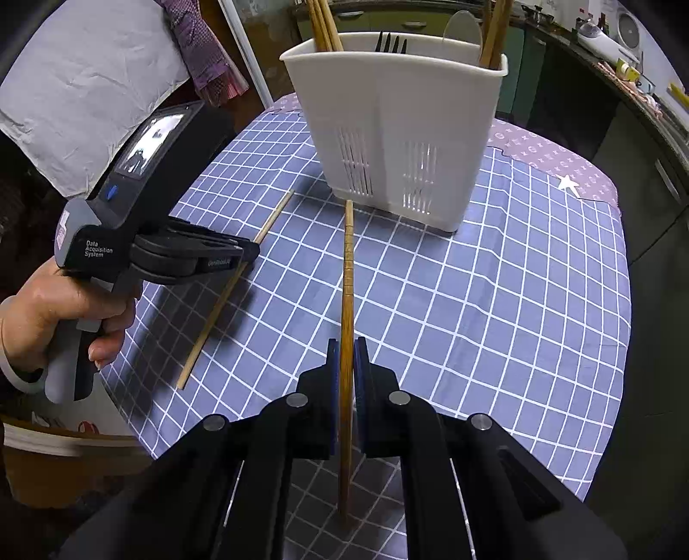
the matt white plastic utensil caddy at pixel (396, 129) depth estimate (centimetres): 15.2
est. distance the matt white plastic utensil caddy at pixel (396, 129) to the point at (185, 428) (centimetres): 30.9
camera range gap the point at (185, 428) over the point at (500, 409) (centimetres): 3.5
